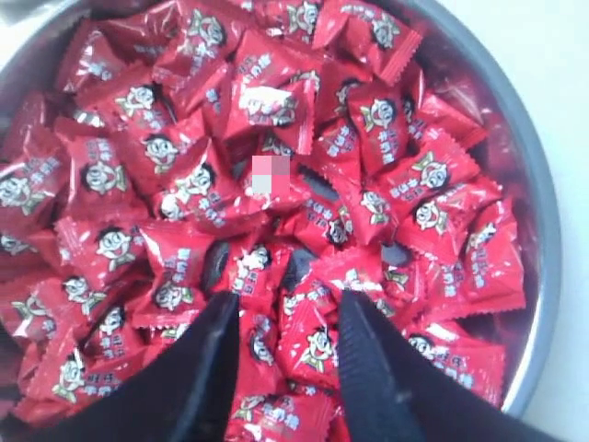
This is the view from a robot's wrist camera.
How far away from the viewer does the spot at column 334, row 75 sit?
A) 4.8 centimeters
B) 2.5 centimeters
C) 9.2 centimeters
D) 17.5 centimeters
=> D) 17.5 centimeters
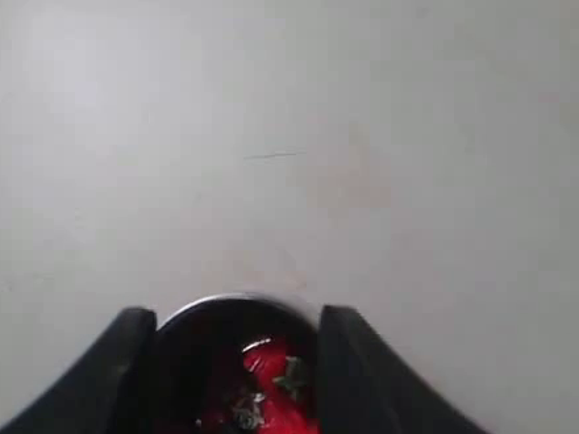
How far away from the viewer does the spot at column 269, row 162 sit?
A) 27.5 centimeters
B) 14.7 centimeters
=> A) 27.5 centimeters
